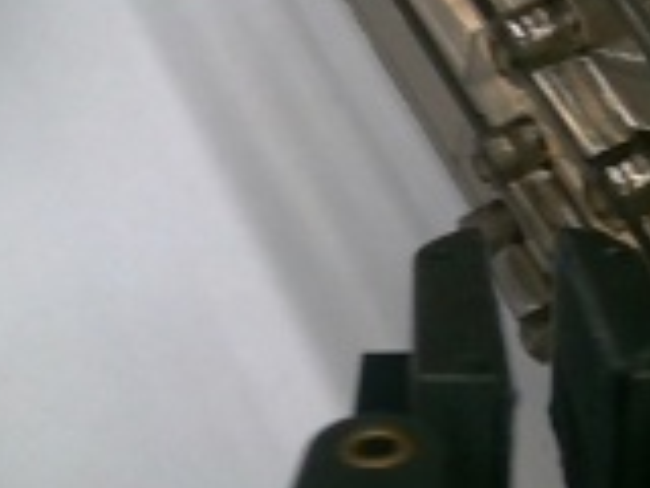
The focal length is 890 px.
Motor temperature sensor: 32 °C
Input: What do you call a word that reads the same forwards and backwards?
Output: A palindrome
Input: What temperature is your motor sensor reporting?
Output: The motor temperature sensor reads 32 °C.
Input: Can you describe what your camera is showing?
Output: Two dark gripper fingers are next to a shiny metal object with several rounded and ridged parts, in front of a pale surface with soft shadows.
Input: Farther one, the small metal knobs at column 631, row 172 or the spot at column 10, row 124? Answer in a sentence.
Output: The spot at column 10, row 124 is more distant.
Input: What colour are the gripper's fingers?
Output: Very dark, nearly black
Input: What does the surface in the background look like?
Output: Plain, pale and whitish-grey
